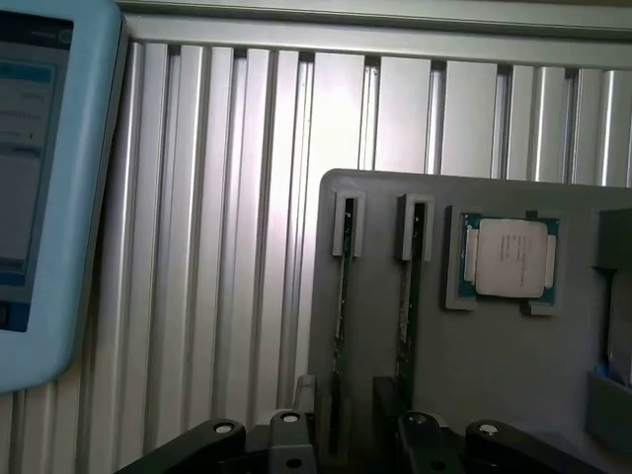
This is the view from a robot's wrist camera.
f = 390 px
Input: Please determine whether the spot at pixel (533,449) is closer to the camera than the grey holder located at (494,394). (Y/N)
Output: Y.
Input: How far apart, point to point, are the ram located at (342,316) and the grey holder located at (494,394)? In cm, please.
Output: 10.0 centimetres.
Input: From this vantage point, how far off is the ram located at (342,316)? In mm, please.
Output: 220 millimetres.
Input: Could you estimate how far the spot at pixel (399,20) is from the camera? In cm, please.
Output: 23.2 centimetres.
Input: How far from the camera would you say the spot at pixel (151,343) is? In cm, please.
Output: 23.4 centimetres.
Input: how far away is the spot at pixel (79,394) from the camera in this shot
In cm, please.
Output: 23.3 centimetres.
